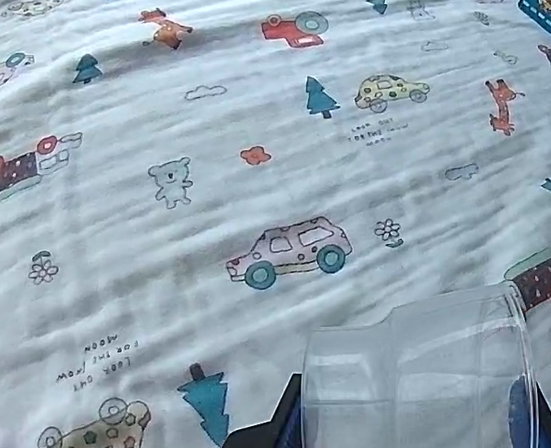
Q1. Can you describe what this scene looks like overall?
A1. A pale, slightly rumpled fabric covered in childlike drawings of cars, trees, animals and flowers fills most of the view. At the bottom right, a clear plastic object sits between dark gripper parts.

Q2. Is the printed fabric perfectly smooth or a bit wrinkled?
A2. A bit wrinkled

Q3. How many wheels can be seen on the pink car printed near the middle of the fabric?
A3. Two wheels can be seen on the pink car.

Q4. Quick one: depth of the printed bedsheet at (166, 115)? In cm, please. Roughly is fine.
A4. 25

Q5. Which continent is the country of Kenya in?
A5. Kenya is in Africa.

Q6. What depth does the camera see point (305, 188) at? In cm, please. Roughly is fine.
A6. 23

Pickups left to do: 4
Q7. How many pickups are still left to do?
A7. 4 pickups

